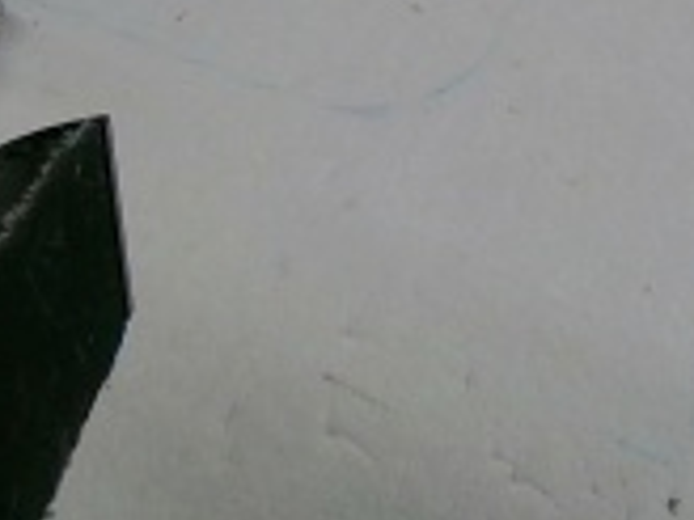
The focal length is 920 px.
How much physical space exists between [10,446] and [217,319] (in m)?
0.099

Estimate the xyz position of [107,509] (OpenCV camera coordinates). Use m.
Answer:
(-0.040, 0.042, 0.158)

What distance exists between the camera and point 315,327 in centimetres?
17.9

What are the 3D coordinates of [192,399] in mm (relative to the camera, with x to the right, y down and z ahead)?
(-28, 25, 170)

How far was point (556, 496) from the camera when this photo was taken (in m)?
0.159

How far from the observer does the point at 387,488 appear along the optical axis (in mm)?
160

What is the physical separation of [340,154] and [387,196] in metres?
0.016

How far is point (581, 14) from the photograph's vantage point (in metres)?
0.237

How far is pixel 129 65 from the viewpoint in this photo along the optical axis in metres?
0.223

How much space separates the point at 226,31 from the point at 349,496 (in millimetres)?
126

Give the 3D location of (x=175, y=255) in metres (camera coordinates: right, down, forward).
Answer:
(-0.035, -0.001, 0.189)

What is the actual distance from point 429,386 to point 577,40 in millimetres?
108

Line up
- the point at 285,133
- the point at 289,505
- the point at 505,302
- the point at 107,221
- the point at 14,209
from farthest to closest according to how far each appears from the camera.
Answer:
the point at 285,133 → the point at 505,302 → the point at 289,505 → the point at 107,221 → the point at 14,209

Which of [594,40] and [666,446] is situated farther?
[594,40]

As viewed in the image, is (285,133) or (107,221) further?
(285,133)

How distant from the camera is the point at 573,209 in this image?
198mm

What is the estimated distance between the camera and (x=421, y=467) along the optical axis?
16.3 cm

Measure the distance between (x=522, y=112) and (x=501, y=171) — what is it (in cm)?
2.0

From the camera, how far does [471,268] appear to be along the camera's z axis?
0.188 metres

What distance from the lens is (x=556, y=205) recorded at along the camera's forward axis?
19.8 centimetres

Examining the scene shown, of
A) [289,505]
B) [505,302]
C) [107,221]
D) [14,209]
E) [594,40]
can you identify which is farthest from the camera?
[594,40]

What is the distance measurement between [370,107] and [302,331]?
6.3 cm
